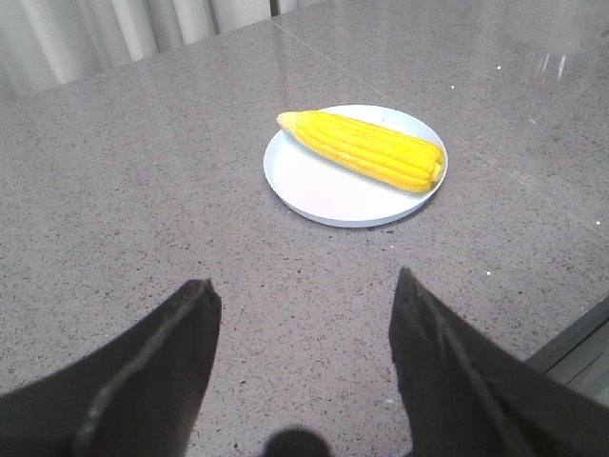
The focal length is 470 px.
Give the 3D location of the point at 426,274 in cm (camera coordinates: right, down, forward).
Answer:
(10.0, 5.5, 38.3)

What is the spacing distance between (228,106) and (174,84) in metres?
0.105

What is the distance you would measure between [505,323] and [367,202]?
0.158 metres

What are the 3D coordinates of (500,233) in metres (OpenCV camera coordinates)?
(0.171, 0.023, 0.409)

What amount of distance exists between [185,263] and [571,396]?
37.2 cm

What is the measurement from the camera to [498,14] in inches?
28.20

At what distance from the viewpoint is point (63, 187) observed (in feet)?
1.639

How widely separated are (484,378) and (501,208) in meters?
0.387

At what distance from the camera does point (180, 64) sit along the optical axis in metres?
0.682

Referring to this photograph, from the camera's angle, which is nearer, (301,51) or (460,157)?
(460,157)

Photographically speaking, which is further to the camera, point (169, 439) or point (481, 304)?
point (481, 304)

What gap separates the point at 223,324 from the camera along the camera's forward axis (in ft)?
1.197

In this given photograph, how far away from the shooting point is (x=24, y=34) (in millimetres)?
619

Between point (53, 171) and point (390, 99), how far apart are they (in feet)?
1.306

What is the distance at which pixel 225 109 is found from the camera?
58.7 cm

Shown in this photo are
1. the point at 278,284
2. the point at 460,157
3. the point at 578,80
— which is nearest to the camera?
the point at 278,284

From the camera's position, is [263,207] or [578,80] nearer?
[263,207]

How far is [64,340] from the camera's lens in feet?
1.197

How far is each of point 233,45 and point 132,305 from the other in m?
0.467

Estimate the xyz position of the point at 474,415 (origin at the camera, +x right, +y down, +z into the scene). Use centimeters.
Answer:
(2.8, 3.4, 7.7)

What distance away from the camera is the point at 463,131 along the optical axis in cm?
51.6

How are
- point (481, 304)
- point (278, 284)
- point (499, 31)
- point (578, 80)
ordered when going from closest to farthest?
point (481, 304), point (278, 284), point (578, 80), point (499, 31)

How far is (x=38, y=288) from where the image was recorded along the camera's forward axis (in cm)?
40.4
